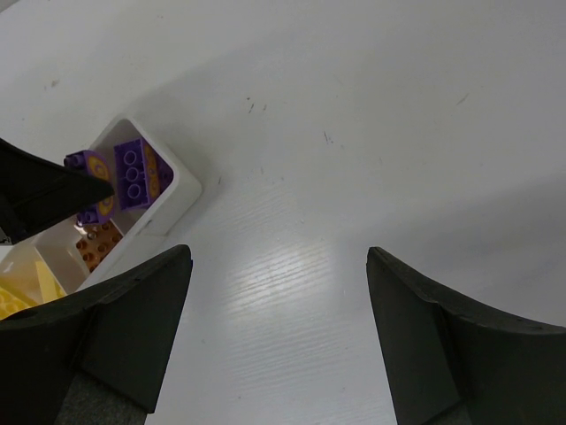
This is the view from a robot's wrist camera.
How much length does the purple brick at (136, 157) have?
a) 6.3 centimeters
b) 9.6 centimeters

a)

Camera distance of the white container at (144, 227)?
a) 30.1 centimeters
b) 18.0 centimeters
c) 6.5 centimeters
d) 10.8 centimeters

a)

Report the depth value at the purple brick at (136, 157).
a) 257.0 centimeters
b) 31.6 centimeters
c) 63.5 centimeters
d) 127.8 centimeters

b)

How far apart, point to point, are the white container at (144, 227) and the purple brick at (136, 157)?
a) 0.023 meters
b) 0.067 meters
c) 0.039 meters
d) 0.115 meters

b)

